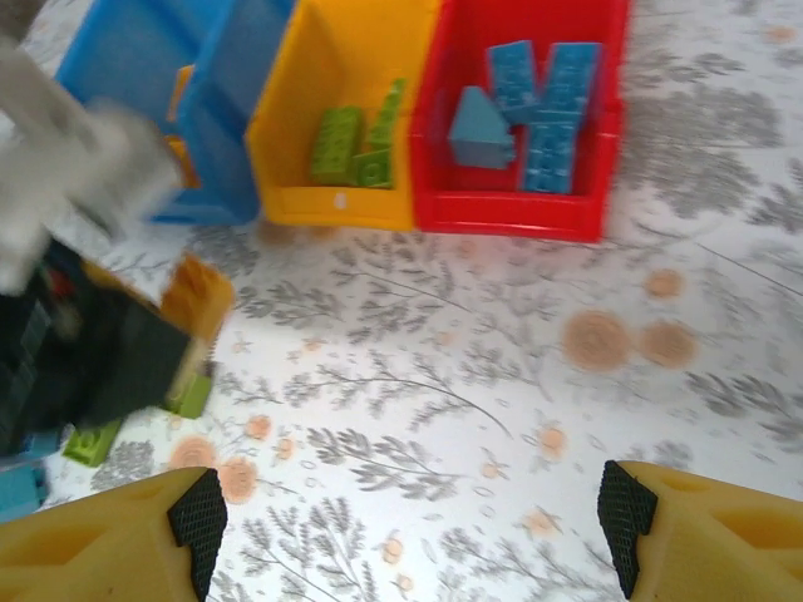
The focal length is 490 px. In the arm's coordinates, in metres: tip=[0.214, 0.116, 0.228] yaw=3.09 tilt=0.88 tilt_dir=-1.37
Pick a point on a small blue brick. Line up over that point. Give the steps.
Small blue brick: pixel (511, 62)
Going straight down, the gripper lands at: (514, 502)
Offset right in the picture ≈ 0.031 m
Offset up in the picture ≈ 0.304 m
Picture right, in the arm's axes = (cos(yaw), sin(yaw)) = (cos(3.09), sin(3.09)) = (-0.999, 0.052)
Picture up, in the arm's axes = (-sin(yaw), cos(yaw)) = (-0.052, -0.999)
Move = offset right * picture right + offset up * picture up = 0.031 * (-0.999, 0.052) + 0.304 * (-0.052, -0.999) = (-0.047, -0.302) m
New position = tip + move = (0.214, 0.116) + (-0.047, -0.302) = (0.167, -0.186) m
Distance to move = sqrt((-0.047)^2 + (-0.302)^2) = 0.306 m
Lined up before moving (within 0.02 m)? 0.306 >= 0.02, so no
